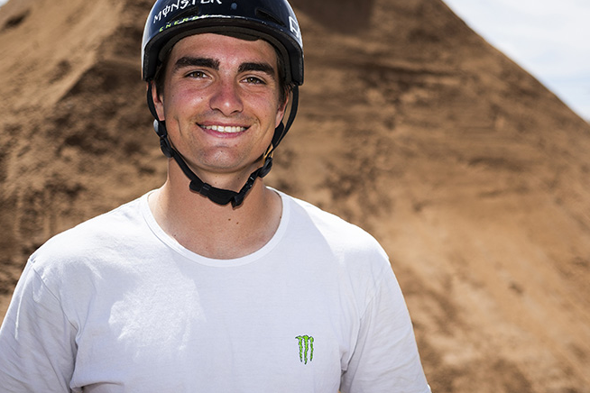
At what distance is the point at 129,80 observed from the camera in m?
8.59

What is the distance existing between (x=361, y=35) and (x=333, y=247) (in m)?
9.18

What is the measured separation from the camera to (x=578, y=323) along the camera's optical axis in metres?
7.72

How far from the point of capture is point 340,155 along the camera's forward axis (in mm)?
9026

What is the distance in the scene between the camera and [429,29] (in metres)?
11.4

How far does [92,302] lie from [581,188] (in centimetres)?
992

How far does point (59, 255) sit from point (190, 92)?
75 cm

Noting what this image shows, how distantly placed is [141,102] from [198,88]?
6.49m

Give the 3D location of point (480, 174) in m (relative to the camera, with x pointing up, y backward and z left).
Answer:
(0.37, -9.54, -3.11)

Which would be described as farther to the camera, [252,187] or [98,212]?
[98,212]

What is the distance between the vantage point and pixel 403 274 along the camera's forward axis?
7734mm

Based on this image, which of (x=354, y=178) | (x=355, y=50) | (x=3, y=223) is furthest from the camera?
(x=355, y=50)

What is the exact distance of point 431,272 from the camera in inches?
311

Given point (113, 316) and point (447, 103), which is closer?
point (113, 316)

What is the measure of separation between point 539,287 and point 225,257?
284 inches

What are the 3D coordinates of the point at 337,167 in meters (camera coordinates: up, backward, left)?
(0.45, -8.86, -0.66)

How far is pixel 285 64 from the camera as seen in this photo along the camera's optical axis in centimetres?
260

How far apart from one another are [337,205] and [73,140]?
3610 millimetres

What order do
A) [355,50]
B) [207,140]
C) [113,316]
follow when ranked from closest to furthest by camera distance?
[113,316], [207,140], [355,50]

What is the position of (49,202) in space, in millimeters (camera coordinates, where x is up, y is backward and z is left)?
(-65, -7237, 2880)

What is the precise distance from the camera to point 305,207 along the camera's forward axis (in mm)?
2279

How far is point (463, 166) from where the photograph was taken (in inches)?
377

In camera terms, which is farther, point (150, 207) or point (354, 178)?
point (354, 178)
